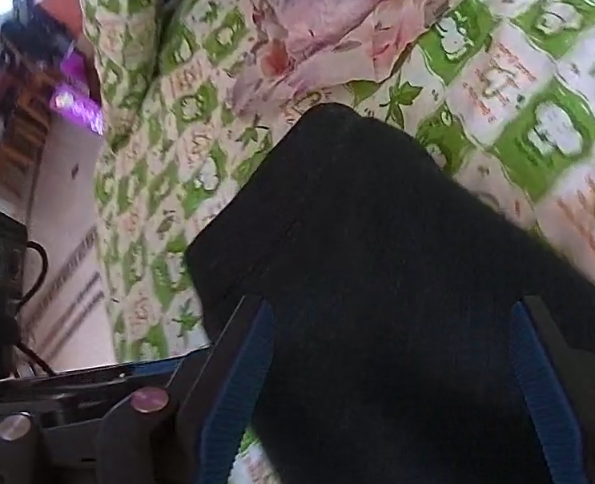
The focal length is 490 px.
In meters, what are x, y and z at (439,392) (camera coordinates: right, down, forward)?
(0.047, 0.053, 0.159)

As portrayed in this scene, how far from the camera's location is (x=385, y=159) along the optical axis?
187 mm

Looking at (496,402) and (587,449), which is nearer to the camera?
(587,449)

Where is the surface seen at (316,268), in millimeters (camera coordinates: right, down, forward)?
(7, 11, 195)

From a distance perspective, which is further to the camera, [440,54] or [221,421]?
[440,54]

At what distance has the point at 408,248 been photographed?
17.6 centimetres

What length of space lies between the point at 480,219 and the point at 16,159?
4488 millimetres

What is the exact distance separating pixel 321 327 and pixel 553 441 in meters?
0.120

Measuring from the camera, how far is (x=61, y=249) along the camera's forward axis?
2.813 m

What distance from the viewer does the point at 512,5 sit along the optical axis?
202mm

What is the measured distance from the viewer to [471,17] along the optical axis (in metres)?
0.220

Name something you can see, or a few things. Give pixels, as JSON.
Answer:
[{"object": "pants", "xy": [395, 371]}]

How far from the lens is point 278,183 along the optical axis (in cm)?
21.3

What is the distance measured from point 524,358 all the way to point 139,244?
32.2cm

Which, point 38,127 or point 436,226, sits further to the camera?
point 38,127

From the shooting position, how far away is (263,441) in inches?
7.72

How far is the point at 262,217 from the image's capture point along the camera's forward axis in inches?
8.48

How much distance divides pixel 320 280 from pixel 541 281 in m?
0.084
